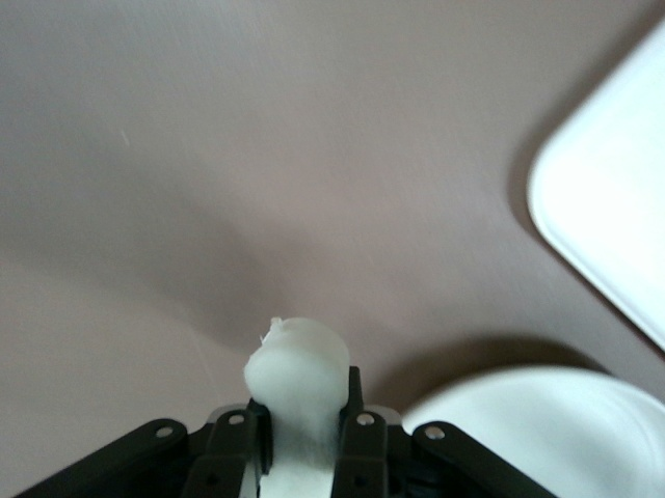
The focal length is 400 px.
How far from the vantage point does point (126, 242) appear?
20.3cm

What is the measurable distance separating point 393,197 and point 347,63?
0.213 feet

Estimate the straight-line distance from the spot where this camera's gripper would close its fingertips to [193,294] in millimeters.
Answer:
89

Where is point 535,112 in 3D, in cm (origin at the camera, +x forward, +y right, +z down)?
(18.8, 9.4, -6.6)

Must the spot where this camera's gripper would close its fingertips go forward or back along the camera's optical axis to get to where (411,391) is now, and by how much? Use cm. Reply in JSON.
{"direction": "forward", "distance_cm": 6.4}

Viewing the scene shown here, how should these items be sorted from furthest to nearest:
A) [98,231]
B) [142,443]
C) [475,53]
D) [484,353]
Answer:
[484,353]
[98,231]
[475,53]
[142,443]

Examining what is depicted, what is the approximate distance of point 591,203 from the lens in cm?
19.8

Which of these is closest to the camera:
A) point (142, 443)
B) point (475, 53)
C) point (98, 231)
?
point (142, 443)

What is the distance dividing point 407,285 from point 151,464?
143mm

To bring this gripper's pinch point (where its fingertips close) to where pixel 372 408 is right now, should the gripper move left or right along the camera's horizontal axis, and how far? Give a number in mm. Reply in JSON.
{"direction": "right", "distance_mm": 22}

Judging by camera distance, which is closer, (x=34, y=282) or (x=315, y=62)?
(x=315, y=62)

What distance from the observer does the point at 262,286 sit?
21.0cm

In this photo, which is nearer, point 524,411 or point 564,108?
point 564,108

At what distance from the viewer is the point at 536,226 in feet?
0.665

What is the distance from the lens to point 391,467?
0.101 m

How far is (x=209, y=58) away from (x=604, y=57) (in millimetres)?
180

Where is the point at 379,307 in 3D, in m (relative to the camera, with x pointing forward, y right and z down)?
(0.214, 0.023, 0.029)

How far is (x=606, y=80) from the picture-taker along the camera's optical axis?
185mm

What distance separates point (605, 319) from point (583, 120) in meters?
0.107

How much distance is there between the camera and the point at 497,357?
223 mm

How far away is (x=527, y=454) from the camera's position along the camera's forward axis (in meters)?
0.237

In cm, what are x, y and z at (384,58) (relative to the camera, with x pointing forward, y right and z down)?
(18.1, 2.2, -8.8)

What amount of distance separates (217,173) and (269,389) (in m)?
0.114

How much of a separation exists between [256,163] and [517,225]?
0.134 meters

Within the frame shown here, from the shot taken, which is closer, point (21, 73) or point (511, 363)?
point (21, 73)

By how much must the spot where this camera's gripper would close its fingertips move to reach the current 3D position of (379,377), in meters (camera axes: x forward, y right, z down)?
(0.061, 0.035, 0.007)

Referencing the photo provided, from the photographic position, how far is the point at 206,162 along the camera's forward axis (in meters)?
0.193
